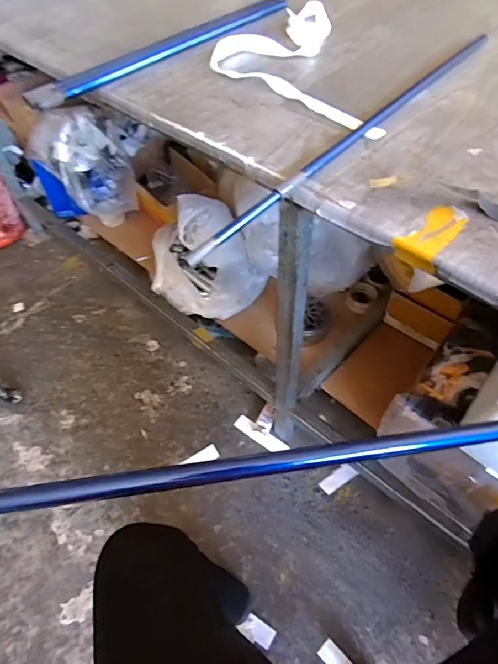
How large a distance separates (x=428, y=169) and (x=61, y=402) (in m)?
1.12

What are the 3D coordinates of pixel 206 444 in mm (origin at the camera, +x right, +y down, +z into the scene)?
(-112, 300, 1161)

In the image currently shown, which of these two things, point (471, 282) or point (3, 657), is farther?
point (3, 657)

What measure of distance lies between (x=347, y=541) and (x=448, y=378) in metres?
0.44

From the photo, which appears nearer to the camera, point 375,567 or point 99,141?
point 375,567

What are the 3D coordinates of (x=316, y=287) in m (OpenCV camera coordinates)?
(0.183, -0.121, 1.202)

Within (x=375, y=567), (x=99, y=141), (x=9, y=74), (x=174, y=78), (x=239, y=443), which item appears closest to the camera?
(x=174, y=78)

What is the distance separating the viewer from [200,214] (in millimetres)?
1191

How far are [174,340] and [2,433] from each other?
54.1 centimetres

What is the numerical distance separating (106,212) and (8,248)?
48.5 cm

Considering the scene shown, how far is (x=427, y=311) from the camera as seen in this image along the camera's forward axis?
107.8 cm

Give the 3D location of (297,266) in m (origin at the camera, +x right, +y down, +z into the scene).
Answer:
(0.073, -0.098, 0.659)

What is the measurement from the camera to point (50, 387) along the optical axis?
1294mm

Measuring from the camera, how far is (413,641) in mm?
892

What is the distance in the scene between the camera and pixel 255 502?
3.525 ft

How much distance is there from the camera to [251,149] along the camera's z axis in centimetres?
57.2

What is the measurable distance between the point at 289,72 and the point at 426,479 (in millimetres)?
832

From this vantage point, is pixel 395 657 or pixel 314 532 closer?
pixel 395 657

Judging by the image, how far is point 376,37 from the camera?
0.76m

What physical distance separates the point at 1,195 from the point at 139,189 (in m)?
0.56

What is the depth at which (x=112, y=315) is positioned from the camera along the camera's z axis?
1448 millimetres

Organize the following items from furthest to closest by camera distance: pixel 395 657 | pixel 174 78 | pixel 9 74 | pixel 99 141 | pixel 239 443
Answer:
pixel 9 74
pixel 99 141
pixel 239 443
pixel 395 657
pixel 174 78

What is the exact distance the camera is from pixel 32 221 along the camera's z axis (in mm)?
1617
